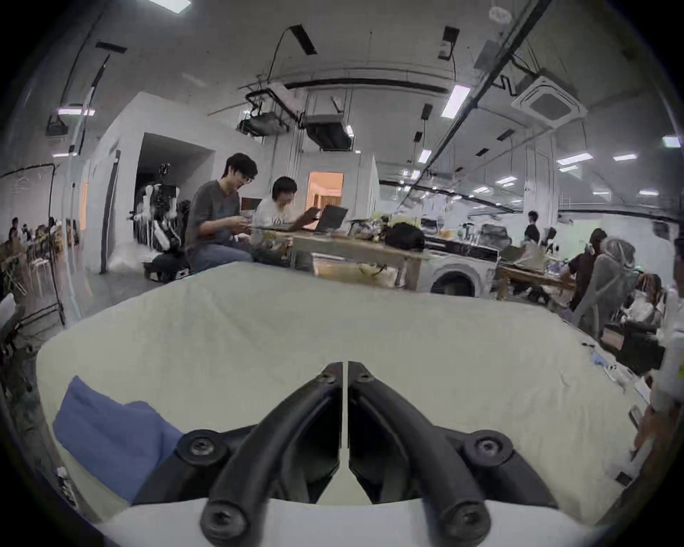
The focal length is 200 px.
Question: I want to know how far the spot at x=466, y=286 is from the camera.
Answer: approximately 129 cm

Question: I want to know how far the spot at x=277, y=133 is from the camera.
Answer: approximately 493 cm

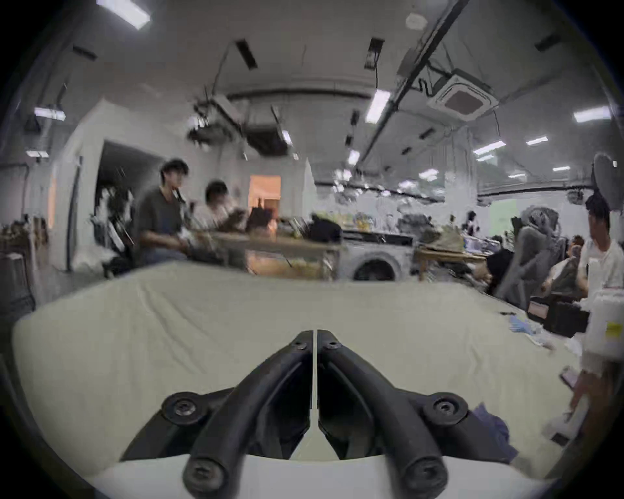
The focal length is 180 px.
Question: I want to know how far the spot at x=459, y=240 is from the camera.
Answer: approximately 127 cm

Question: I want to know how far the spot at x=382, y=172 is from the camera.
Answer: approximately 776 cm

